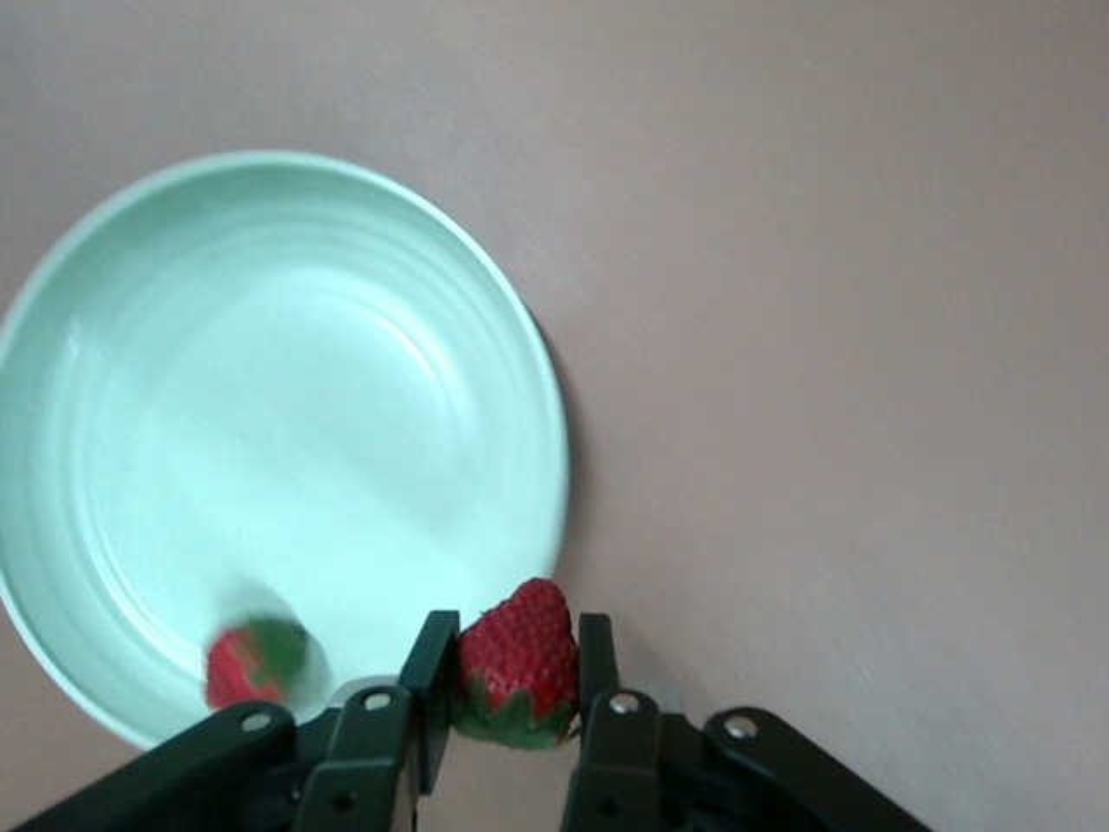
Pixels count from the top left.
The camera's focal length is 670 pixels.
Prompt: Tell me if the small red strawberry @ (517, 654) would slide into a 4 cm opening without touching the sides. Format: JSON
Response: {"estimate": true}

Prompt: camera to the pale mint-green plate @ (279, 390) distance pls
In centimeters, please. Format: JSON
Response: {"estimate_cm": 23}

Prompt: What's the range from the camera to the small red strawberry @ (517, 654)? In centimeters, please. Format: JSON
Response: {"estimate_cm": 13}

